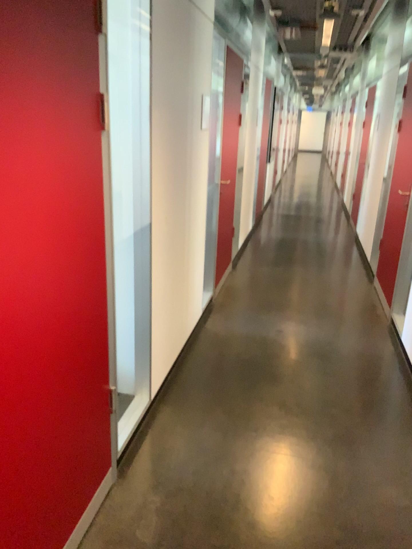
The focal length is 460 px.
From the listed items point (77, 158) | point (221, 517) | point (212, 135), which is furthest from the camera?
point (212, 135)

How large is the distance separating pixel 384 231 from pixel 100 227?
11.8 feet

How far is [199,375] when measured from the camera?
294 centimetres

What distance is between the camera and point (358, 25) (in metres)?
3.33

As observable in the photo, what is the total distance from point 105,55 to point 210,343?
225 cm

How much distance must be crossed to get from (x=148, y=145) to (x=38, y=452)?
126 centimetres

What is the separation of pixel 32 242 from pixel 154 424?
1539 mm

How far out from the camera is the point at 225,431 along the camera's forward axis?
2420 millimetres

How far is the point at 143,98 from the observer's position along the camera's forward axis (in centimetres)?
194

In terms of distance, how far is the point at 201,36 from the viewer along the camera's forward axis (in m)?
2.62

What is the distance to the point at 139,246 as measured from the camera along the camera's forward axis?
6.52 ft

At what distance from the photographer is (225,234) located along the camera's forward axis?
14.1 feet

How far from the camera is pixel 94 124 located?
60.2 inches

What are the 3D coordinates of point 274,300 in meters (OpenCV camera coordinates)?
(0.64, 0.29, 4.25)

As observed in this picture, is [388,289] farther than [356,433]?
Yes

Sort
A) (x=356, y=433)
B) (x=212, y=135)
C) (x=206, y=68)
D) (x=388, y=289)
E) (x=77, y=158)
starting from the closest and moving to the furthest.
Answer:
(x=77, y=158) → (x=356, y=433) → (x=206, y=68) → (x=212, y=135) → (x=388, y=289)

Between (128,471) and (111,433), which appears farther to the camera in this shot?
(128,471)

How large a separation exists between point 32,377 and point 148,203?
3.16 feet

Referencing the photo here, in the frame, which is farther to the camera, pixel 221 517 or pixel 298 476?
pixel 298 476

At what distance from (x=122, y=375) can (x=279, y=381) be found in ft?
4.25

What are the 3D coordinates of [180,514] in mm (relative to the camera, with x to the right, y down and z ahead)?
(-102, 1008, 1881)

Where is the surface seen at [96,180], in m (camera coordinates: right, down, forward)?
(-0.37, -0.30, 1.58)

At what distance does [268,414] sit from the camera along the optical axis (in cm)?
258
